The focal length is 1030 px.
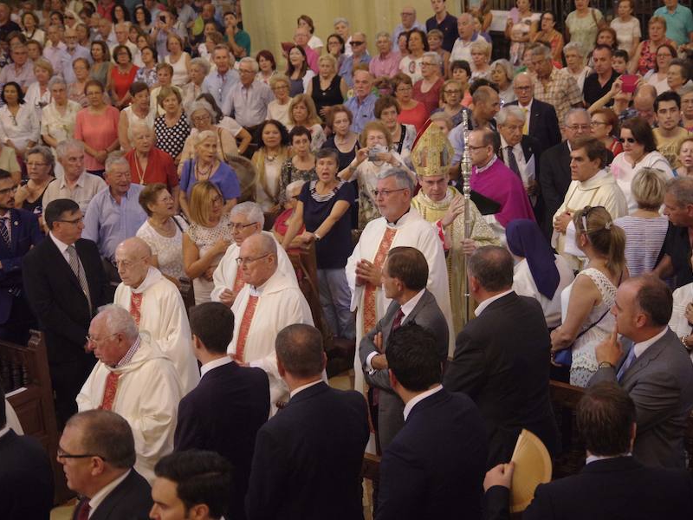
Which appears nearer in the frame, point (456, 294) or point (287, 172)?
point (456, 294)

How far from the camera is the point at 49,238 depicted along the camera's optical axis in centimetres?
689

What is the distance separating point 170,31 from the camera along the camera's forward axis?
1564cm

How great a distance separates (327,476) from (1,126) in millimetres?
9431

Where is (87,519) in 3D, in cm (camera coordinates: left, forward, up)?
(96, 385, -96)

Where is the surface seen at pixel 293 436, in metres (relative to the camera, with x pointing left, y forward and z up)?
(0.20, 3.90, -0.67)

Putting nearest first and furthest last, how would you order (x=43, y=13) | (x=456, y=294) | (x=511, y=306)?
(x=511, y=306)
(x=456, y=294)
(x=43, y=13)

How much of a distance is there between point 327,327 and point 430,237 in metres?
1.66

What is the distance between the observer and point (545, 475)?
3844mm

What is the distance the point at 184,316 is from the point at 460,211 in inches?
81.7

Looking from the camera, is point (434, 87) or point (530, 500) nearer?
point (530, 500)

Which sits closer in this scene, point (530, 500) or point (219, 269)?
point (530, 500)

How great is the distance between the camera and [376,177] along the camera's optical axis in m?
8.90

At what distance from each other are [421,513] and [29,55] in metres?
12.5

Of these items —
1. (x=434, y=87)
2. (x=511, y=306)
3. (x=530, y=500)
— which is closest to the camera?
(x=530, y=500)

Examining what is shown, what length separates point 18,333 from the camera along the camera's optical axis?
307 inches

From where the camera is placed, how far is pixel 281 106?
11.5 metres

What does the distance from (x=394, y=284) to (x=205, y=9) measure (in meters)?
12.0

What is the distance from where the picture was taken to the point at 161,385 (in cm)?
514

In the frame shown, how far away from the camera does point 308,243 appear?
8.03 metres

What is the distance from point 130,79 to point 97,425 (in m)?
10.3

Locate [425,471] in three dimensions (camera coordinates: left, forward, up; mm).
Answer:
(-284, 3687, -758)

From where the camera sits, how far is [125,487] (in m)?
3.81
